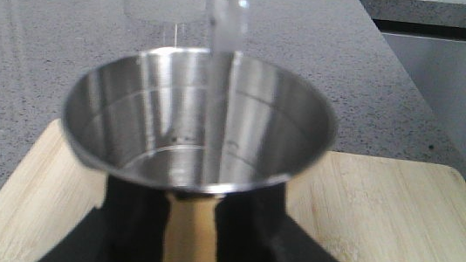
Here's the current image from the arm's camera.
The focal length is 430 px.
The wooden board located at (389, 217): how far in front of the fingers, along the direction the hand points? I need it in inches.
4
How much do the fingers need to go left or right to get in line with the wooden board? I need it in inches. Use signs: + is right.
+5
tell me up or down in the wrist image to point at the wooden board
down
In this picture, how far from the camera is the jigger? I need it in inches.
2
